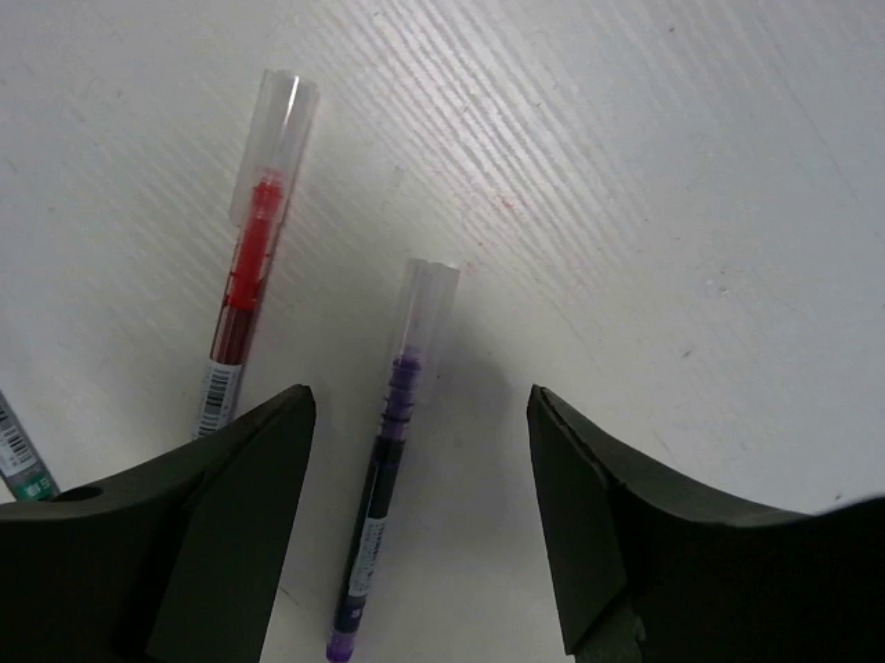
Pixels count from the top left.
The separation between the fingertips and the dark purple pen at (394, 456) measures 3.1 centimeters.
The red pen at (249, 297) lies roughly 5.9 centimeters from the fingertips.
